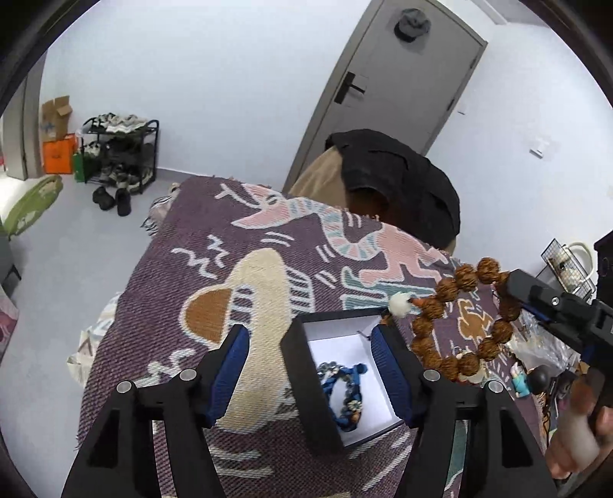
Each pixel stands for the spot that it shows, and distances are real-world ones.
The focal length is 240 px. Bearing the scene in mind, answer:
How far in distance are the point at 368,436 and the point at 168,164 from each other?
1890 millimetres

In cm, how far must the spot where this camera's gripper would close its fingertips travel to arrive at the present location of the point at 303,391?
8.0

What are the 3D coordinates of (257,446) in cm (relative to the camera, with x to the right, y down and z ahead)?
(-4.1, 14.7, 14.7)

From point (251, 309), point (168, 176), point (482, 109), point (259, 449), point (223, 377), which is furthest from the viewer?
point (168, 176)

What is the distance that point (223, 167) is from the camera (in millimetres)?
1511

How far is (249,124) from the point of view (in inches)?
51.30

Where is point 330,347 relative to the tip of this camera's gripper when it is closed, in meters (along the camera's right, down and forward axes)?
(0.024, 0.052, 0.112)

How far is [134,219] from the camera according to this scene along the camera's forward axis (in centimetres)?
114.5

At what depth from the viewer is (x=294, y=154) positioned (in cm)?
149.9

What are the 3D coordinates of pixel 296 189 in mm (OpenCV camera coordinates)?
(-35, -228, 669)

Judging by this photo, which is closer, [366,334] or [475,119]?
[366,334]

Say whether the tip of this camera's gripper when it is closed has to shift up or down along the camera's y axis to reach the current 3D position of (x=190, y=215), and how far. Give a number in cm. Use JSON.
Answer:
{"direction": "up", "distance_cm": 10.5}

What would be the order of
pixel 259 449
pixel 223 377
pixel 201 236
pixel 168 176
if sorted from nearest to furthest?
pixel 223 377
pixel 259 449
pixel 201 236
pixel 168 176

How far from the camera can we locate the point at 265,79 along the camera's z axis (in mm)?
1089

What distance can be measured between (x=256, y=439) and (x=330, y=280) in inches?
8.58

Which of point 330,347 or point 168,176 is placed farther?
point 168,176

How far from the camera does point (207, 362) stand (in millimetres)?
81

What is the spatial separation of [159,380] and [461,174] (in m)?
1.60

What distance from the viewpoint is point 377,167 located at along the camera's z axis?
0.55m

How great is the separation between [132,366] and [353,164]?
1.867 ft

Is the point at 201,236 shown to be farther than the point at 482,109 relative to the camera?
No

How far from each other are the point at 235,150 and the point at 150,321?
5.091 feet

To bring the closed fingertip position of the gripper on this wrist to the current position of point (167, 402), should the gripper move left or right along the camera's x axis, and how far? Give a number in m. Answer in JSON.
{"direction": "left", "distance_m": 0.045}

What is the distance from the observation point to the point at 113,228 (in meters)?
1.04

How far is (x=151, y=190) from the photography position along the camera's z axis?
1.37 m

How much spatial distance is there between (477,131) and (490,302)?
3.965ft

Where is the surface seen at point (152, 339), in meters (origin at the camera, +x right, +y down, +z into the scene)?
(-0.138, 0.065, 0.169)
